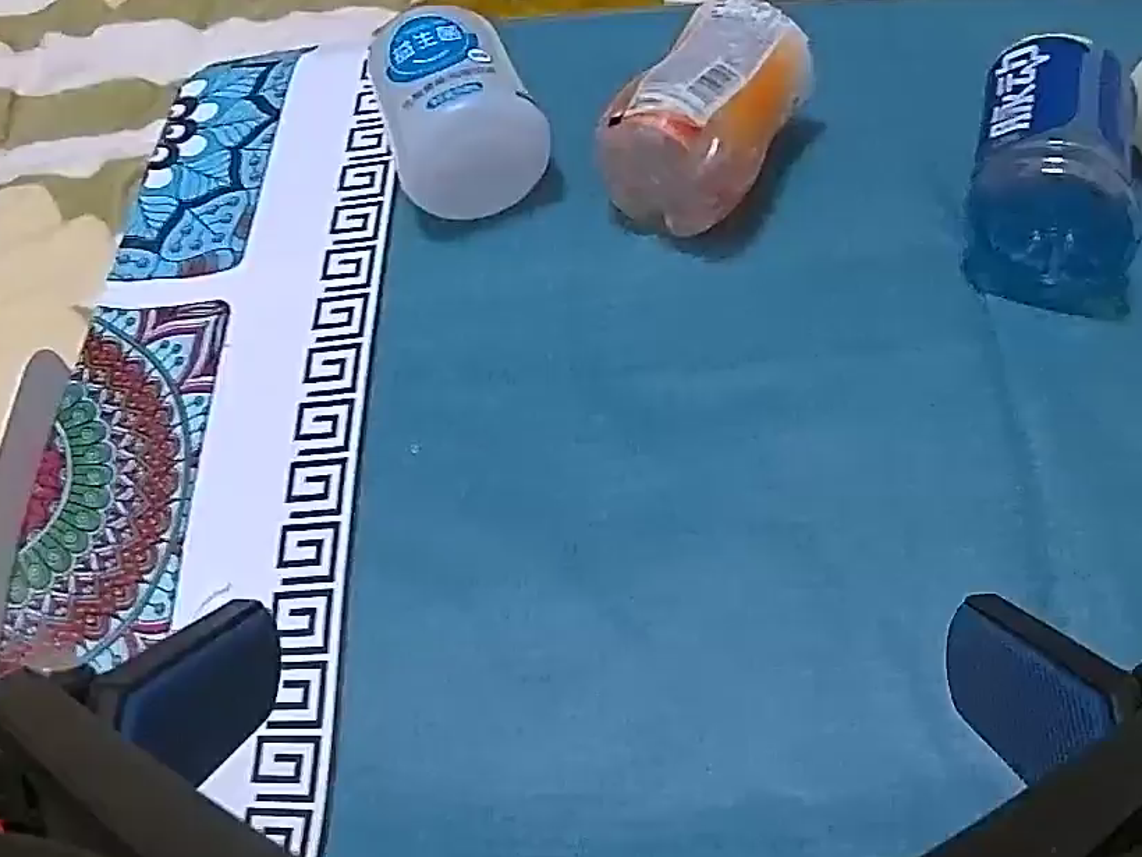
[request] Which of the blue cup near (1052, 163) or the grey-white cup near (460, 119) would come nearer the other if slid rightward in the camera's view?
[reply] the grey-white cup
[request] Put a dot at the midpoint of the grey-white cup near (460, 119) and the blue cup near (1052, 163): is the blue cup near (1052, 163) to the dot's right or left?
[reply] right
